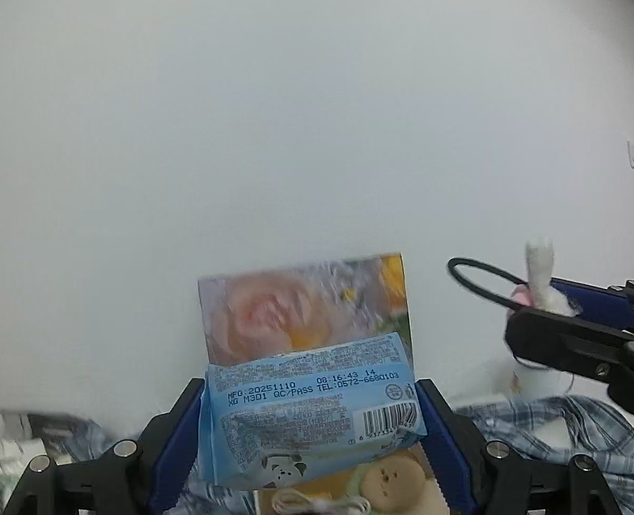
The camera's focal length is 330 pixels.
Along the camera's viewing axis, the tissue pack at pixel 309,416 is 9 cm out.
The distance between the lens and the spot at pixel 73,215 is 41 cm.
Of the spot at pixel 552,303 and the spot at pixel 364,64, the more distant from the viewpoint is the spot at pixel 364,64.
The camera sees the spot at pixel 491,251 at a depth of 53 cm.
